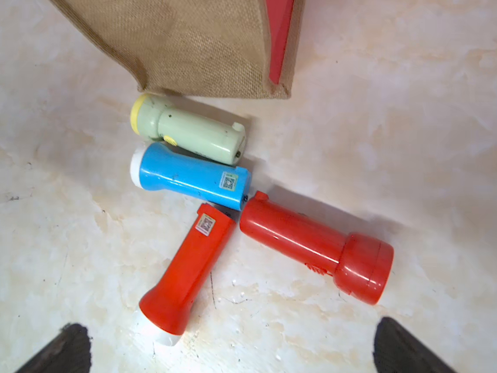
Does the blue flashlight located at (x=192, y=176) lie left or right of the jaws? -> For the blue flashlight located at (x=192, y=176), it's left.
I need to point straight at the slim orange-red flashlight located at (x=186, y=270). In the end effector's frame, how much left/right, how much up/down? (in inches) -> It's 1.7 in to the left and 4.1 in down.
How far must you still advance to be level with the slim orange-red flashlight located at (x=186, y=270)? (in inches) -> Something like 5.4 in.
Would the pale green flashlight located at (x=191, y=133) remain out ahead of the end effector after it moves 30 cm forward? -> No
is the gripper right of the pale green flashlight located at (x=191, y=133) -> Yes
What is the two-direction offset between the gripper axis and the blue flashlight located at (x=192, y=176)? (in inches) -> To center the blue flashlight located at (x=192, y=176) on the tool axis, the gripper moves 1.6 in to the left and 1.7 in down.
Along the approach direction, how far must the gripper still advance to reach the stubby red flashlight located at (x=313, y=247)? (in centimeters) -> It's 12.4 cm.
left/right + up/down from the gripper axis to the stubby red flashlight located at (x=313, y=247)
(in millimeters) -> To line the gripper up with the stubby red flashlight located at (x=313, y=247) in its own frame, it should move 65 mm to the right and 68 mm down.
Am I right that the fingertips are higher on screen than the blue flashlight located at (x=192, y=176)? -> No.
